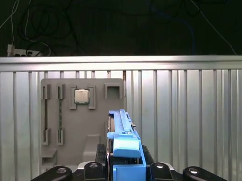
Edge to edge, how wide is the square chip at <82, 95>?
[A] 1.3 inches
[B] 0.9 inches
A
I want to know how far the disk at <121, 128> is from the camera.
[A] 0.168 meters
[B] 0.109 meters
A
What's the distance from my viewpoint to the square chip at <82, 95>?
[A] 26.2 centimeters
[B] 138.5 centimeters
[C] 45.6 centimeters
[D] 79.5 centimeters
C
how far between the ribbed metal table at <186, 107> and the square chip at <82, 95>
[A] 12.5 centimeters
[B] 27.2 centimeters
B
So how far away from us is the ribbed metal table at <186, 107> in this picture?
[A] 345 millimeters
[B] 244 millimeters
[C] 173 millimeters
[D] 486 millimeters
D
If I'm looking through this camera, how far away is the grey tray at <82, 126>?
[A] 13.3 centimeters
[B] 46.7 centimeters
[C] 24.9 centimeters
B
